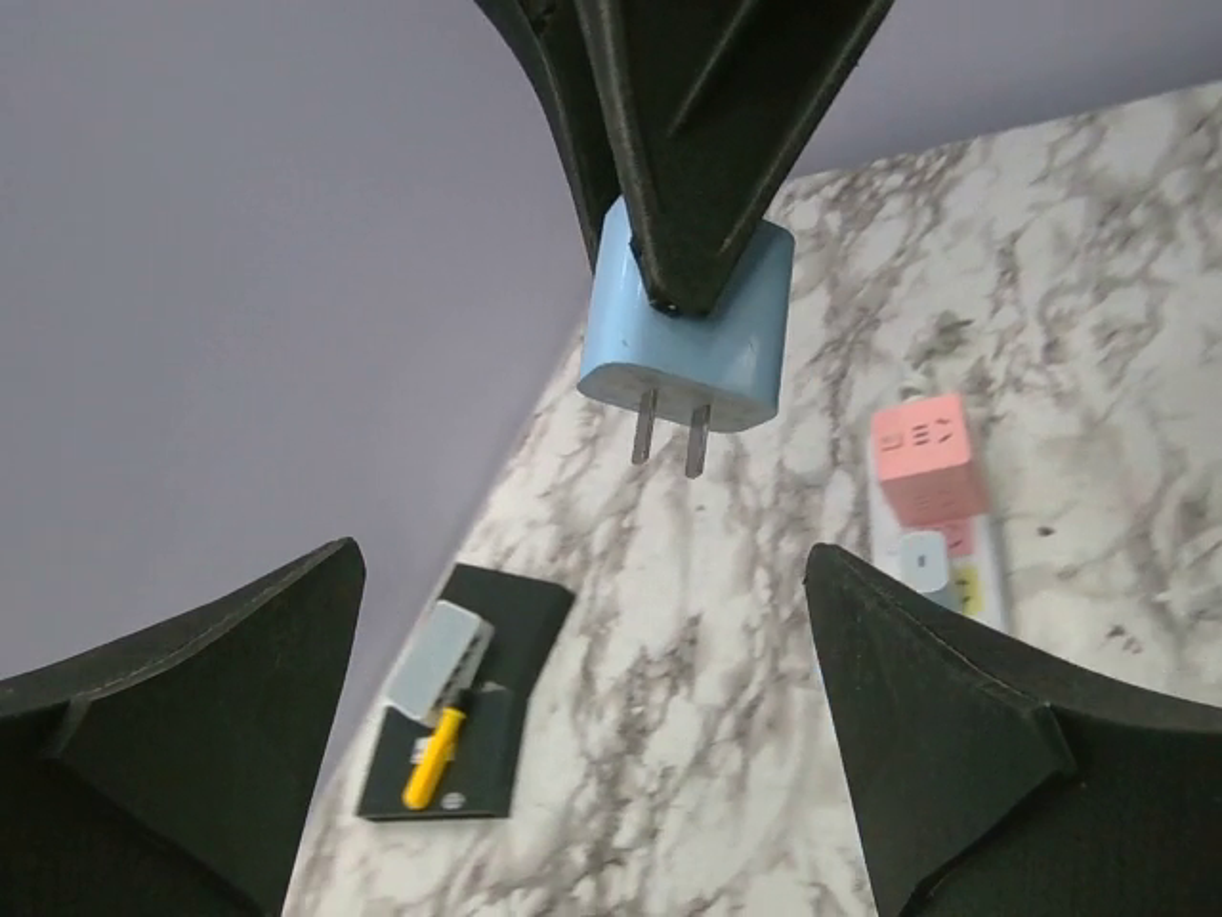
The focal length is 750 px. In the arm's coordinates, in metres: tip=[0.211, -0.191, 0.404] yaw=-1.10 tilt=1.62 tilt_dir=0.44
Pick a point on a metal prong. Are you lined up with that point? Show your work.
Metal prong: pixel (646, 411)
Where the gripper would land if lowered vertically: below the picture
Gap right in the picture ≈ 0.016 m
Gap up in the picture ≈ 0.036 m
Picture right, in the arm's axes = (cos(yaw), sin(yaw)) = (cos(-1.10), sin(-1.10)) = (0.454, -0.891)
Picture up, in the arm's axes = (-sin(yaw), cos(yaw)) = (0.891, 0.454)
Move = gap right × picture right + gap up × picture up = 0.016 × (0.454, -0.891) + 0.036 × (0.891, 0.454) = (0.039, 0.002) m
New position = tip + move = (0.211, -0.191) + (0.039, 0.002) = (0.250, -0.189) m
Distance to move = √(0.039² + 0.002²) = 0.039 m
Lined up (within 0.02 m)? 0.039 ≥ 0.02, so no
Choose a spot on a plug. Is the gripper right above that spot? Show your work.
Plug: pixel (701, 373)
Where the gripper would land if lowered vertically: below the picture
Gap right in the picture ≈ 0.033 m
Gap up in the picture ≈ 0.030 m
Picture right, in the arm's axes = (cos(yaw), sin(yaw)) = (cos(-1.10), sin(-1.10)) = (0.454, -0.891)
Picture up, in the arm's axes = (-sin(yaw), cos(yaw)) = (0.891, 0.454)
Move = gap right × picture right + gap up × picture up = 0.033 × (0.454, -0.891) + 0.030 × (0.891, 0.454) = (0.042, -0.016) m
New position = tip + move = (0.211, -0.191) + (0.042, -0.016) = (0.253, -0.207) m
Distance to move = √(0.042² + (-0.016)²) = 0.045 m
Lined up (within 0.02 m)? 0.045 ≥ 0.02, so no
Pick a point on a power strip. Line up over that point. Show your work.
Power strip: pixel (969, 535)
Where the gripper would land if lowered vertically: below the picture
Gap right in the picture ≈ 0.053 m
Gap up in the picture ≈ 0.217 m
Picture right, in the arm's axes = (cos(yaw), sin(yaw)) = (cos(-1.10), sin(-1.10)) = (0.454, -0.891)
Picture up, in the arm's axes = (-sin(yaw), cos(yaw)) = (0.891, 0.454)
Move = gap right × picture right + gap up × picture up = 0.053 × (0.454, -0.891) + 0.217 × (0.891, 0.454) = (0.217, 0.051) m
New position = tip + move = (0.211, -0.191) + (0.217, 0.051) = (0.428, -0.140) m
Distance to move = √(0.217² + 0.051²) = 0.223 m
Lined up before the move (within 0.02 m)? 0.223 ≥ 0.02, so no
